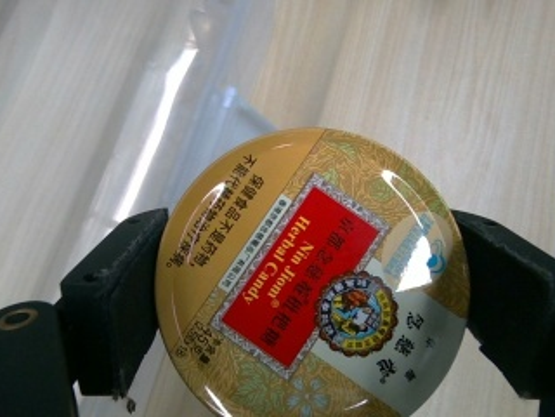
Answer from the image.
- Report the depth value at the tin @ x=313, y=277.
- About 3.1 in
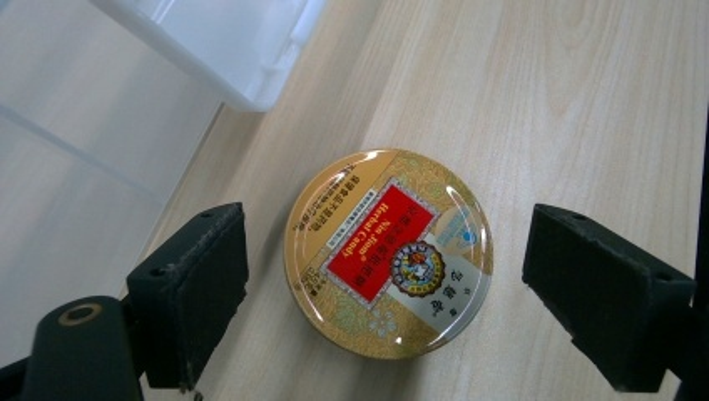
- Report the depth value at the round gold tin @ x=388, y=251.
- About 4.7 in
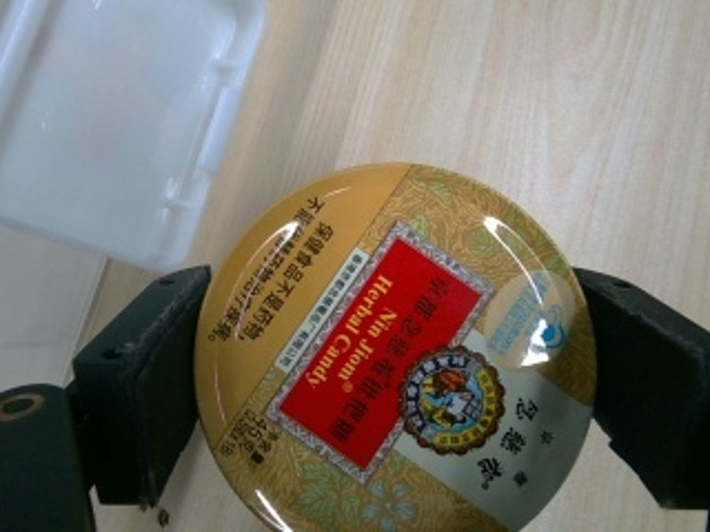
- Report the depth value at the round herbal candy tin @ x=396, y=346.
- About 3.1 in
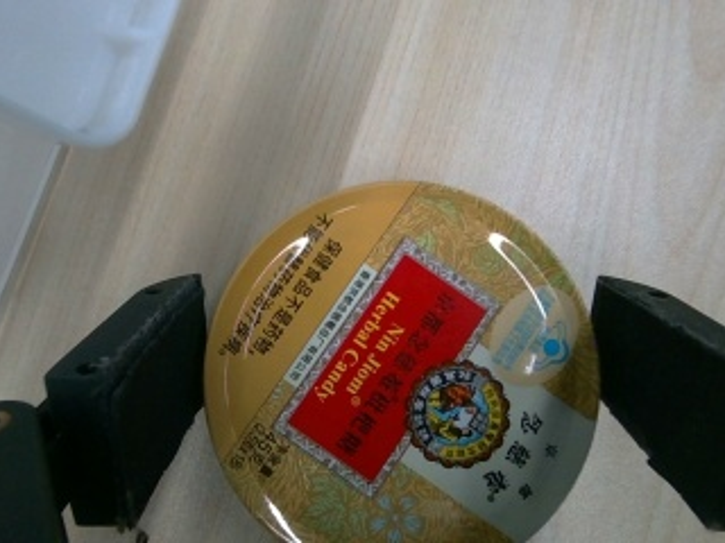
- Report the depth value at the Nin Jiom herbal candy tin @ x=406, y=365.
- About 3.4 in
